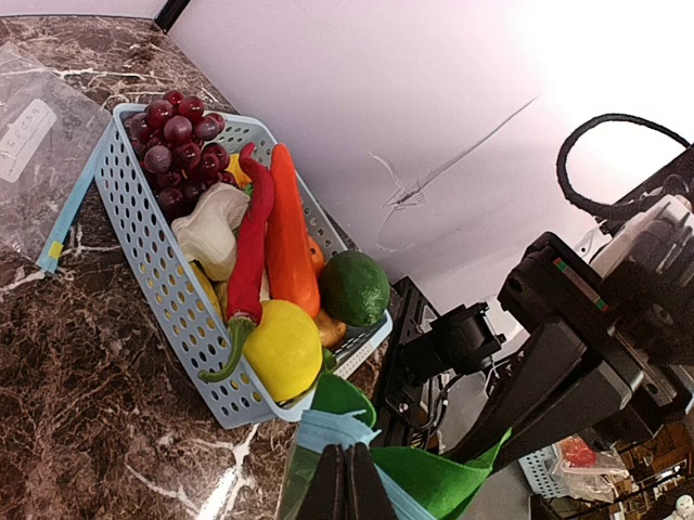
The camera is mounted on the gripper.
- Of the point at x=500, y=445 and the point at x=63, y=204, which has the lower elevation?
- the point at x=63, y=204
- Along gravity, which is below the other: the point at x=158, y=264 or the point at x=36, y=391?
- the point at x=36, y=391
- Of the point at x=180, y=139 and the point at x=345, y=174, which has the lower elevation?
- the point at x=345, y=174
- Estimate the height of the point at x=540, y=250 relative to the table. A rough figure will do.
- ~267 millimeters
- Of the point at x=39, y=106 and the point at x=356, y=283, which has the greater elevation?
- the point at x=356, y=283
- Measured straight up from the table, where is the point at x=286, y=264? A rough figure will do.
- ~89 millimeters
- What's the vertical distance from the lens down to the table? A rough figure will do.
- ~275 millimeters
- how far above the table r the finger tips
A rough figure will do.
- ~203 millimeters
